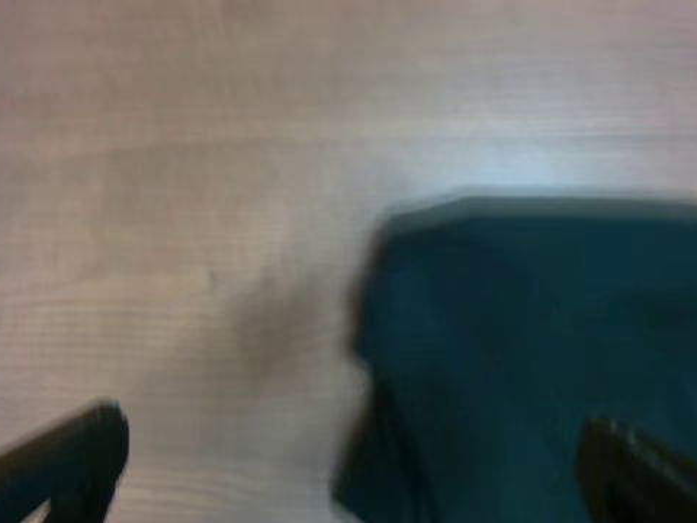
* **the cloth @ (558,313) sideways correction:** 12.1 centimetres right.
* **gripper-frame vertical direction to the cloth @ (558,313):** Down.
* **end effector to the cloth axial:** 16.7 centimetres.
